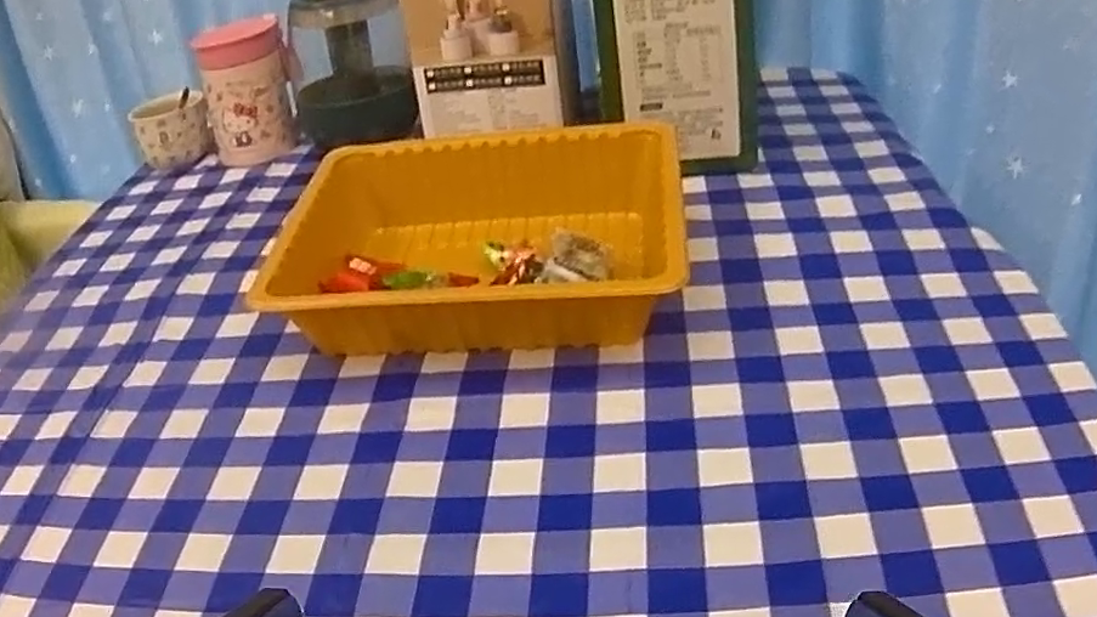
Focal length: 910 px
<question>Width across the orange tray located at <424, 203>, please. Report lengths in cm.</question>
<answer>I'd say 27.3 centimetres.</answer>
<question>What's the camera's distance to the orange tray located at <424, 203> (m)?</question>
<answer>Around 0.698 metres.</answer>
